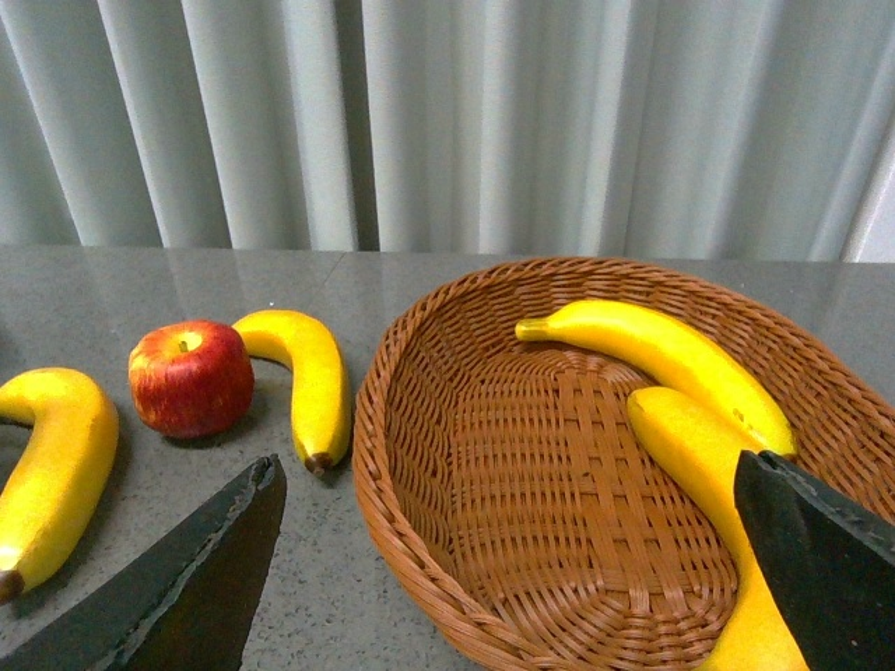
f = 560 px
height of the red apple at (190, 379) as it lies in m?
Around 0.061m.

